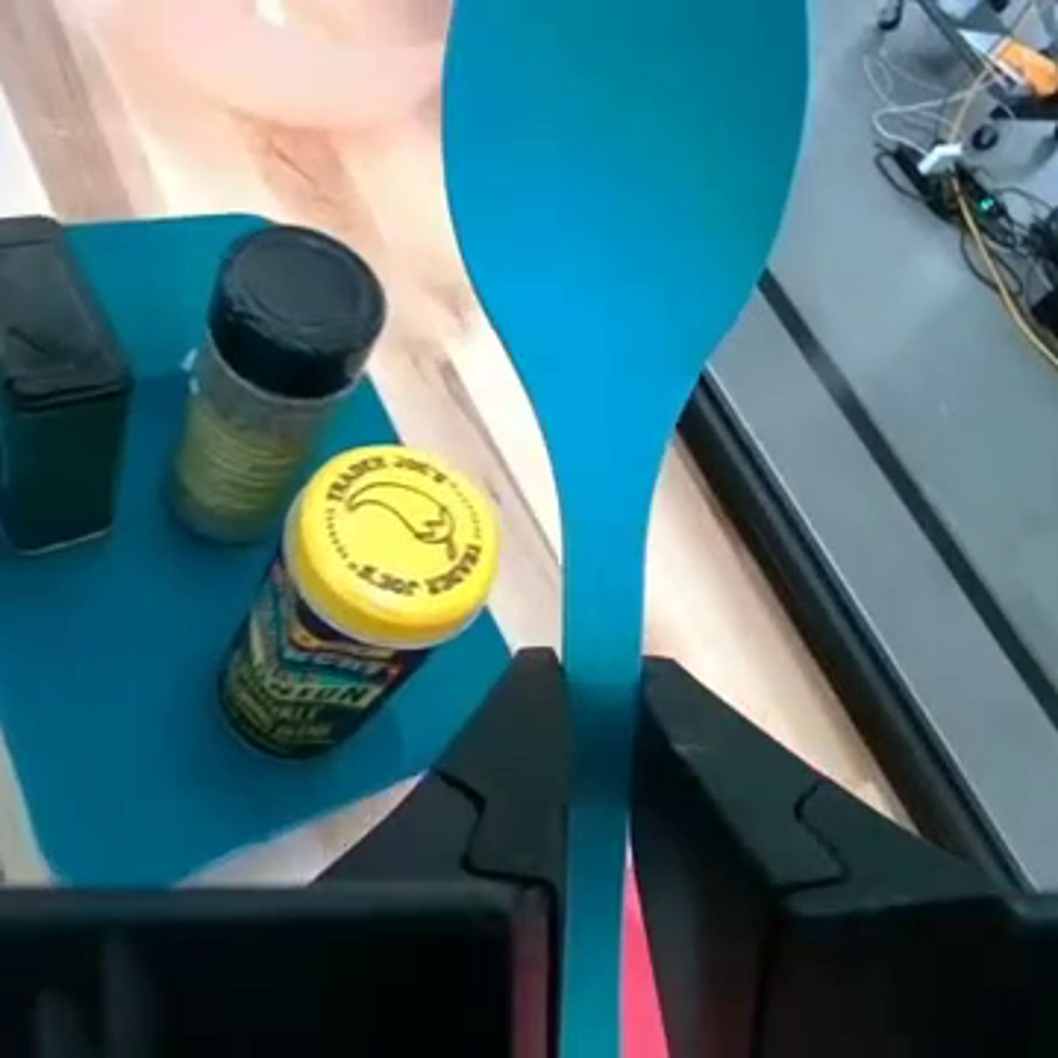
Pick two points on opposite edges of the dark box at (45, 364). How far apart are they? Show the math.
True size ≈ 9.4 cm
Edge pixels: (10, 218), (86, 535)
Apparent size = √((86 - 10)² + (535 - 218)²) = 326 px
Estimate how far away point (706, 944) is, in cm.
7.2
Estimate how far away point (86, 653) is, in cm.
28.7
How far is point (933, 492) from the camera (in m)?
1.984
